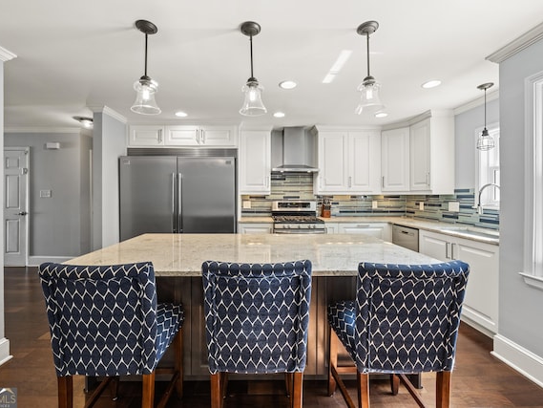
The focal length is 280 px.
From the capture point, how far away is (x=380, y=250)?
182 cm

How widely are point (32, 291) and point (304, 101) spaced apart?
398cm

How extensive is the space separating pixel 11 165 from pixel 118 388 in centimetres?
458

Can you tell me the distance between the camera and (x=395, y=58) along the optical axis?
2.23 metres

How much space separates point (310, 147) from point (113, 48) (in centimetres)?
306

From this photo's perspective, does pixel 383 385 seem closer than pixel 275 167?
Yes

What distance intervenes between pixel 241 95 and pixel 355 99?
124 cm

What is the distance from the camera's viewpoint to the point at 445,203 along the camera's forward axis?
3.75 metres

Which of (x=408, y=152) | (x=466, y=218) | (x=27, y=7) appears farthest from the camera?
(x=408, y=152)

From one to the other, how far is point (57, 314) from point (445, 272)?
5.19ft

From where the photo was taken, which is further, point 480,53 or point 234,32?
point 480,53

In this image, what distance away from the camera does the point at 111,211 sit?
346 centimetres

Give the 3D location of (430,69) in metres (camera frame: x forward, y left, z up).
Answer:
(2.43, -1.33, 1.13)

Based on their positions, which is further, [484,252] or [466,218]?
[466,218]

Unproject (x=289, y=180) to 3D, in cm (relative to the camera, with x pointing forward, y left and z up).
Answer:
(460, -29, 39)

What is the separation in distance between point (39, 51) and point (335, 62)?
2.23 meters

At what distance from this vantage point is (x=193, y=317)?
167cm

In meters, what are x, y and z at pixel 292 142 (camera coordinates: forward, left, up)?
(4.31, -0.31, 0.93)

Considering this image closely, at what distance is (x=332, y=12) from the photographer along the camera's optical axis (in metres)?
1.66

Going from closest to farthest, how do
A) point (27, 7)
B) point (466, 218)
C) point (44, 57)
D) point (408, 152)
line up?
point (27, 7)
point (44, 57)
point (466, 218)
point (408, 152)

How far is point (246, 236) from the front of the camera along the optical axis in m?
2.43

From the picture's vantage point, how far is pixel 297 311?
3.99 feet

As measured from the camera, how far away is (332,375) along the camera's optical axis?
1669 millimetres
